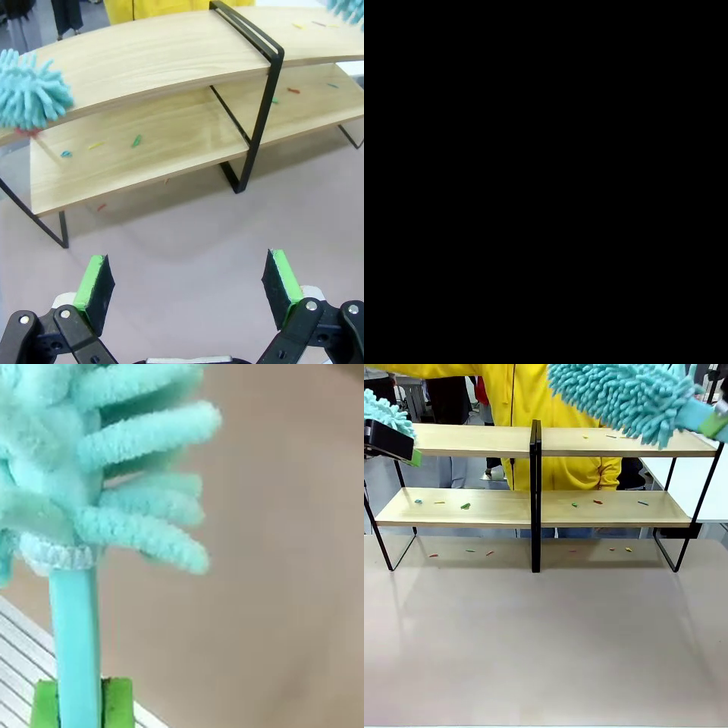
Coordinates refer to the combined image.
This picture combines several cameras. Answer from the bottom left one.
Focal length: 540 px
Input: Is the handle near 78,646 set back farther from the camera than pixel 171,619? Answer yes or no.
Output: No
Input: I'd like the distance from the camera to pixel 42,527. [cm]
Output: The depth is 9.1 cm.
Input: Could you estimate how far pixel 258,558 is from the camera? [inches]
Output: The camera is 22.8 in from pixel 258,558.
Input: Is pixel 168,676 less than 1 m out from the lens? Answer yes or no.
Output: Yes
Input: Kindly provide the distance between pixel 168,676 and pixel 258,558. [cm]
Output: My estimate is 16.5 cm.
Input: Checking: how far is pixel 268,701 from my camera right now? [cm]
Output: Close to 57.8 cm.
